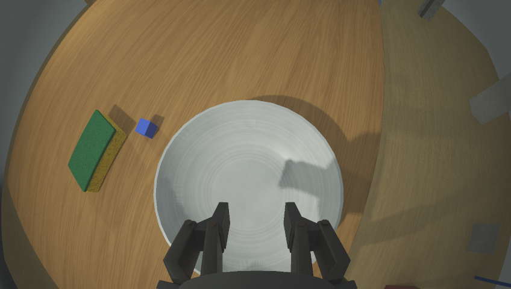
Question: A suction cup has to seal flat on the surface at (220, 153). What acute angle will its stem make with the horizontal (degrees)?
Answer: 62

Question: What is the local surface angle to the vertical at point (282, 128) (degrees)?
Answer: 43

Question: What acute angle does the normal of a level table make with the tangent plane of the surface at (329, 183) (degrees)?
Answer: 36

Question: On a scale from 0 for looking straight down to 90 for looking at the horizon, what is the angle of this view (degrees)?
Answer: 15

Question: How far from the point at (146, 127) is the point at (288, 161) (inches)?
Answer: 7.2

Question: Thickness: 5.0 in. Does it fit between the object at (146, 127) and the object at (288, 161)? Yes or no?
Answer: No.

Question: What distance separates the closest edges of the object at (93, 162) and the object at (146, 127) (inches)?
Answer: 1.2

